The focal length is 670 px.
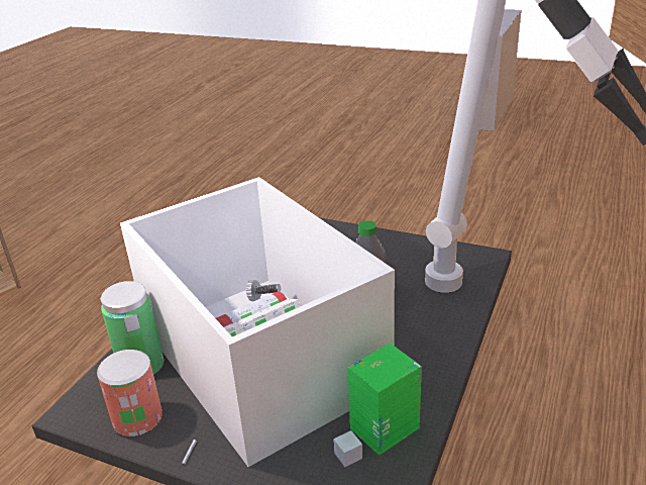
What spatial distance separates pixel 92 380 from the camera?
1.094 meters

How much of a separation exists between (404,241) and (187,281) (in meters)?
0.470

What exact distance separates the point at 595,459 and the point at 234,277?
123.9 cm

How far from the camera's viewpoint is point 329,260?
41.86 inches

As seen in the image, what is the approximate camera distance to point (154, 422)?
3.256ft

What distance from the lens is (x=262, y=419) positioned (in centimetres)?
90.5

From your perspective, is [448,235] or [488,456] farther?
[488,456]

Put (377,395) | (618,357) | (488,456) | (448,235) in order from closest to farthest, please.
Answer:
(377,395)
(448,235)
(488,456)
(618,357)

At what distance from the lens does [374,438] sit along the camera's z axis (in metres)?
0.925

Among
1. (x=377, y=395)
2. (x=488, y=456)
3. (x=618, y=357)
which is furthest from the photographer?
(x=618, y=357)

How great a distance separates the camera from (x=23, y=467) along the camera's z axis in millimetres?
1952

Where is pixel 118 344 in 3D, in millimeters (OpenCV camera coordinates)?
(-319, 158, 1045)

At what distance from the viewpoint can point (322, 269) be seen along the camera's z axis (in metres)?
1.095

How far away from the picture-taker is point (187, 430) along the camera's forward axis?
991 mm

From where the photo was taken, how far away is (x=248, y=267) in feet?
4.149

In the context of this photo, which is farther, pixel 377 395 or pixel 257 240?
pixel 257 240

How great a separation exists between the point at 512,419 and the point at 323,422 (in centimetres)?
120.5

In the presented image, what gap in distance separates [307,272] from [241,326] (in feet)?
0.539

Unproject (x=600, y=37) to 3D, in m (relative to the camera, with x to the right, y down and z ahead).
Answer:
(0.366, -0.270, 0.885)

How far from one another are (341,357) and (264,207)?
36.6cm

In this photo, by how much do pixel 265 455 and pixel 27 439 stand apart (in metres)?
1.409

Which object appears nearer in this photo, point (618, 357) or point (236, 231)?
point (236, 231)

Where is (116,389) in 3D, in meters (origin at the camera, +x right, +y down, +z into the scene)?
(-0.288, 0.205, 0.933)
